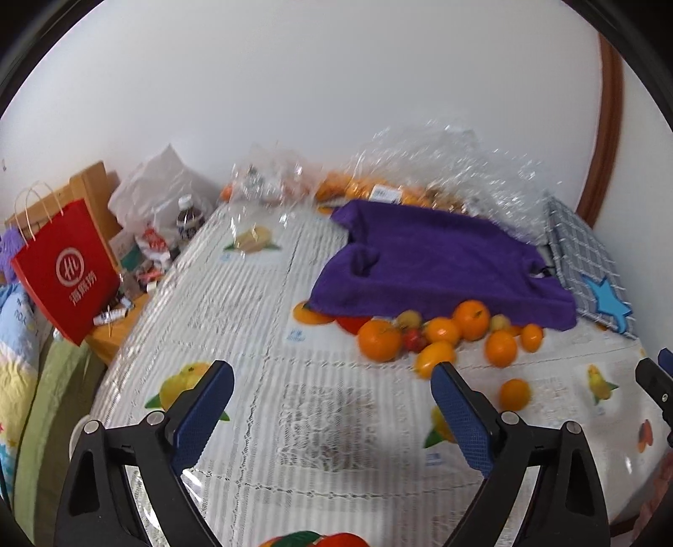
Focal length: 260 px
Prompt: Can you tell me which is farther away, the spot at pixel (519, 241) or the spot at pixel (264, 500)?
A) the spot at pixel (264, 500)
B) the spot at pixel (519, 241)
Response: B

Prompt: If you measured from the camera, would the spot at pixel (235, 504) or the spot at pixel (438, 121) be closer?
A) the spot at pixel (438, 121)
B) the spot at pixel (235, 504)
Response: B

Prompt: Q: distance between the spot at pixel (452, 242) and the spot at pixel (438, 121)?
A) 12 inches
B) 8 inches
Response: A

